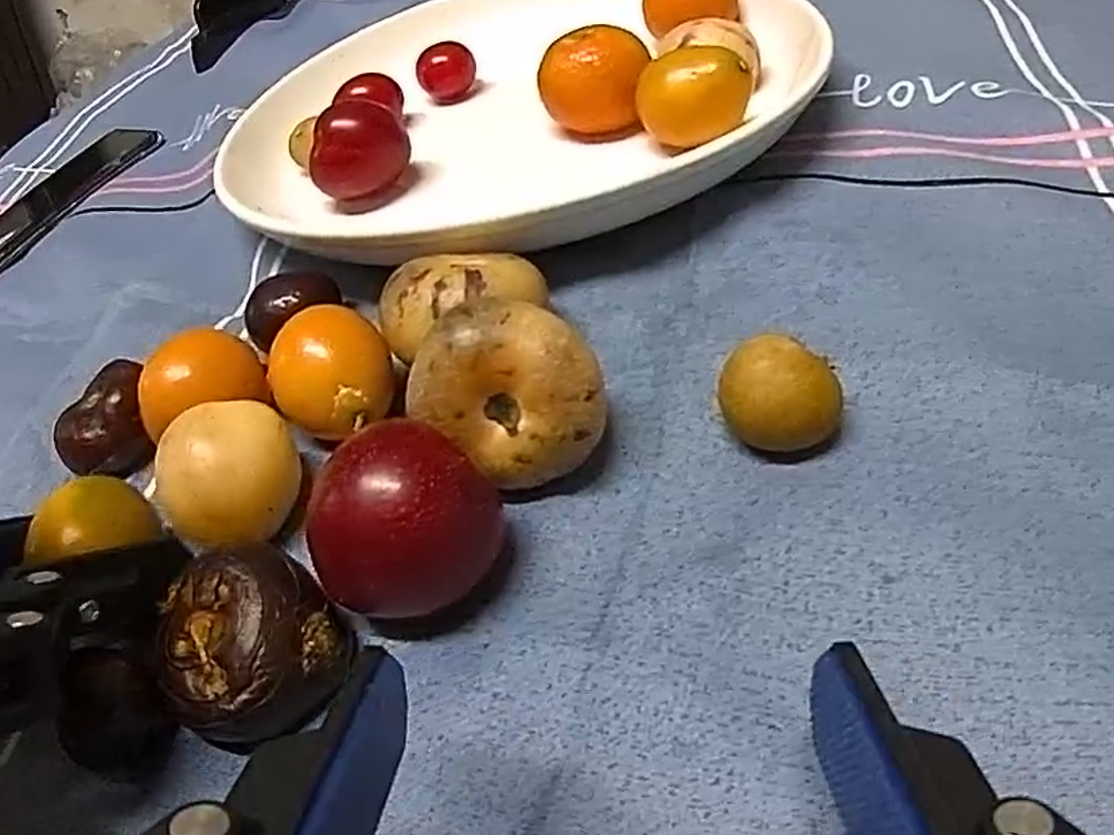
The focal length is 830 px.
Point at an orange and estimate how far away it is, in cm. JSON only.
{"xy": [591, 67], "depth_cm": 28.1}
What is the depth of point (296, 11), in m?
0.55
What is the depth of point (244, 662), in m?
0.15
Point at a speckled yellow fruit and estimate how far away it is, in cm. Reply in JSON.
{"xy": [776, 395], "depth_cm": 18.0}
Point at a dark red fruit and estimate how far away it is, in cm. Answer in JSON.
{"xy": [404, 529], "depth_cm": 15.7}
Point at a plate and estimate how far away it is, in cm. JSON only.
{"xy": [501, 178], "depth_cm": 29.6}
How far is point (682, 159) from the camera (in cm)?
22.7
